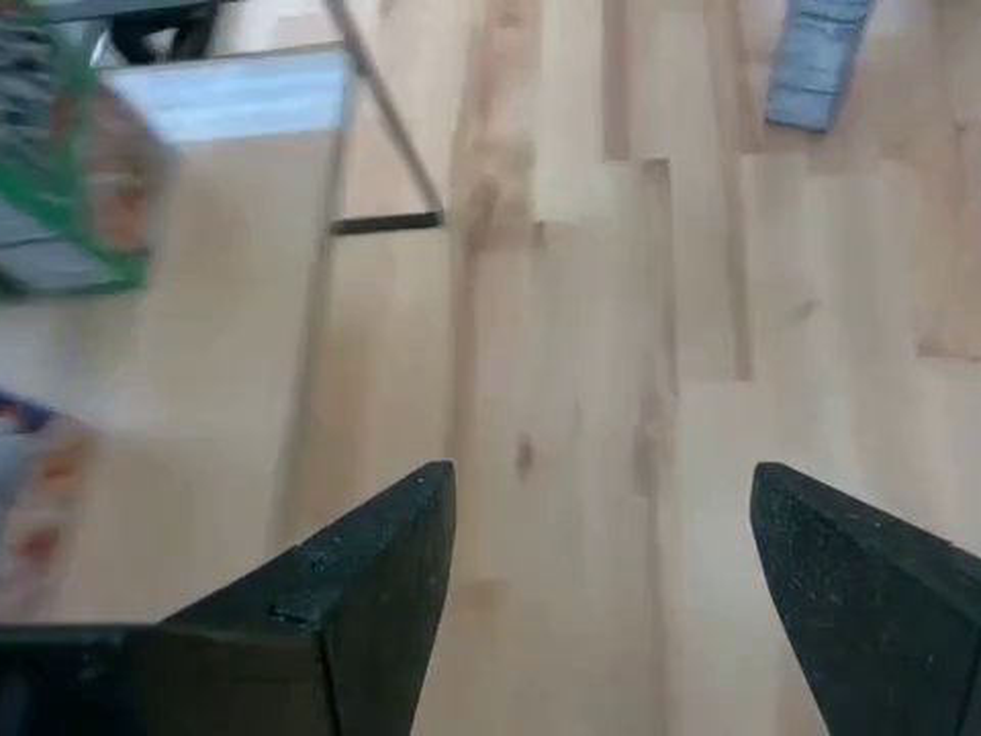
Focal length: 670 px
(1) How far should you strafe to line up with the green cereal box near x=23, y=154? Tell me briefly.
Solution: Should be 183 mm to the left.
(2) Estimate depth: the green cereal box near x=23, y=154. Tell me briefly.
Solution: It's roughly 216 mm from the lens.
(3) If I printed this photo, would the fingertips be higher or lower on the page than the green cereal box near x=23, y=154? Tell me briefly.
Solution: The fingertips are lower in the photo.
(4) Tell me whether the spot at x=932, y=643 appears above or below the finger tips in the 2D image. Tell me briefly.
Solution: In the 2D image, the spot at x=932, y=643 is below the finger tips.
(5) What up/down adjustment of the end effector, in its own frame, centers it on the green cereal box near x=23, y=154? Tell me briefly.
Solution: It's 50 mm up.
